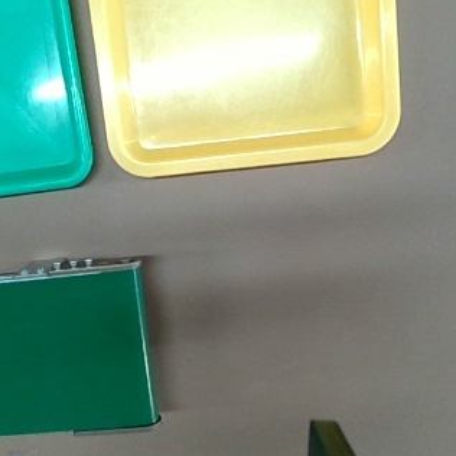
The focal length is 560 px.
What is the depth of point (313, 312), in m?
0.560
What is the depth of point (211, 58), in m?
0.521
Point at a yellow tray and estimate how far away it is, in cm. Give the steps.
Position in the image: (233, 19)
Endpoints: (93, 30), (395, 17)
Apparent size = √((395 − 93)² + (30 − 17)²) = 302 px
Actual size ≈ 26.6 cm
Depth = focal length × actual size / apparent size = 560 × 26.6 / 302 = 49.3 cm
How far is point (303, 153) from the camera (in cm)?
51.0
